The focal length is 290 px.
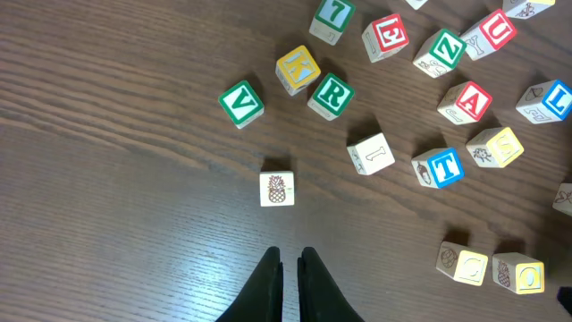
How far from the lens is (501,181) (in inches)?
12.20

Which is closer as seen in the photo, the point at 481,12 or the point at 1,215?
the point at 1,215

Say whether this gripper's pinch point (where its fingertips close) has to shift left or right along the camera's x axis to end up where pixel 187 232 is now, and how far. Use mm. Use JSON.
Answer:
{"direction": "left", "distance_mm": 96}

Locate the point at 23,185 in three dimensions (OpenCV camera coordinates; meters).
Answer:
(-0.245, 0.022, 0.267)

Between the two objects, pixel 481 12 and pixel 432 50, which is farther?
pixel 481 12

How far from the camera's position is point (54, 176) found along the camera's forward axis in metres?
0.27

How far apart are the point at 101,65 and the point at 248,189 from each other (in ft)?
0.60

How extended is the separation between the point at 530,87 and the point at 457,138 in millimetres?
98

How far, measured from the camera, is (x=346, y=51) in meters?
0.29

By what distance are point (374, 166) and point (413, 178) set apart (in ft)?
0.21

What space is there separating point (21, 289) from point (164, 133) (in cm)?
19.4

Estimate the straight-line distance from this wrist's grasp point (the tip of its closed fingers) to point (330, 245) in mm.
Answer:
210

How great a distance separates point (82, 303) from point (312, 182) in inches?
9.74

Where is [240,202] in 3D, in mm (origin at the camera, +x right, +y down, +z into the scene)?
(-46, 40, 285)

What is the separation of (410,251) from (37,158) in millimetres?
376

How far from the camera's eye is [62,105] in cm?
27.0

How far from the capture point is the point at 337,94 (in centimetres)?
26.2

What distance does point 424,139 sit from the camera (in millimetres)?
302

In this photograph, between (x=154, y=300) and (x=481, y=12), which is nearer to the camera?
(x=154, y=300)

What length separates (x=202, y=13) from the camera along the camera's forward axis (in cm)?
28.1

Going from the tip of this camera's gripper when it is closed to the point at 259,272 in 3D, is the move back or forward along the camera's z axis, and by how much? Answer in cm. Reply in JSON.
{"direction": "back", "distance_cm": 2.0}

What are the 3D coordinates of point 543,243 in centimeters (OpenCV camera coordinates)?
(28.1, 9.0, 31.5)

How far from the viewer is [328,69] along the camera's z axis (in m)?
0.29

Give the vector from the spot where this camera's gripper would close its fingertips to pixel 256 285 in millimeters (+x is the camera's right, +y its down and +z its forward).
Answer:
(-6, -5, -27)

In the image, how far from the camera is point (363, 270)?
0.30 meters
